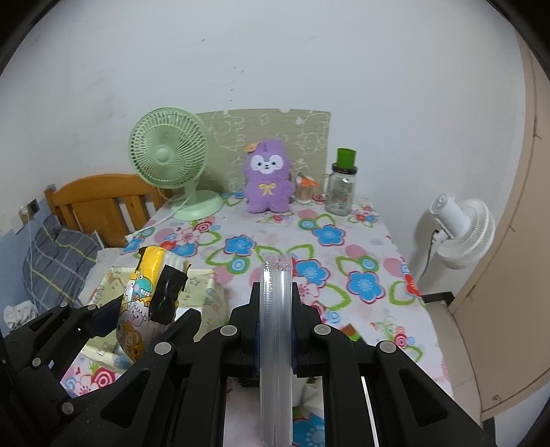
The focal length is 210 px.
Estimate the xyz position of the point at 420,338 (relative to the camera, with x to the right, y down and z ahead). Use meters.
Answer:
(0.258, 0.181, 0.273)

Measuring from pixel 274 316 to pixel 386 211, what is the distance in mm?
799

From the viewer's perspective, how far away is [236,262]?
44.5 cm

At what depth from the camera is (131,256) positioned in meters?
0.453

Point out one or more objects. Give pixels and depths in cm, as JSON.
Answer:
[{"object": "table", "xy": [361, 241], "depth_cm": 50.0}]

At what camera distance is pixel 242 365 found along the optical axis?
6.5 cm

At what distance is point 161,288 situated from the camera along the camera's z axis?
4.16 inches

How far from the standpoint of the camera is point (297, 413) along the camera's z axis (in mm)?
203

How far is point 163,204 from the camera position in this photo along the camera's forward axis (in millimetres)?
712

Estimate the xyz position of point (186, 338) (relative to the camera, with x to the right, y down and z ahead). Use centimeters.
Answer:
(-5.1, 6.0, 10.5)

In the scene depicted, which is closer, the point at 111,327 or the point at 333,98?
the point at 111,327

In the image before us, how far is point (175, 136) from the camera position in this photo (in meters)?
0.411

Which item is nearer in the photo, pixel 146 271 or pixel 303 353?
pixel 303 353

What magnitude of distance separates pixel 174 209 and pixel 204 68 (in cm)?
46.3

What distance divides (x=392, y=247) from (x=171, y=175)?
58.2 centimetres

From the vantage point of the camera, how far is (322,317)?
33.0cm

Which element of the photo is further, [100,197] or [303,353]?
[100,197]

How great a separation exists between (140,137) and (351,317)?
1.959 ft
